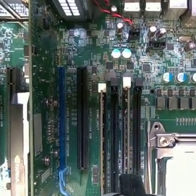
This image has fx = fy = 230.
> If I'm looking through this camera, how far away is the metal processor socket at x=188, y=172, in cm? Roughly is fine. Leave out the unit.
19
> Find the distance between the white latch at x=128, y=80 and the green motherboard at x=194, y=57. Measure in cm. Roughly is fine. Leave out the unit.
7
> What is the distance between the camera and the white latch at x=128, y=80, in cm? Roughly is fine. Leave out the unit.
19
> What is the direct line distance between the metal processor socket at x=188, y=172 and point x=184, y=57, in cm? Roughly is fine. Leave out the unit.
10
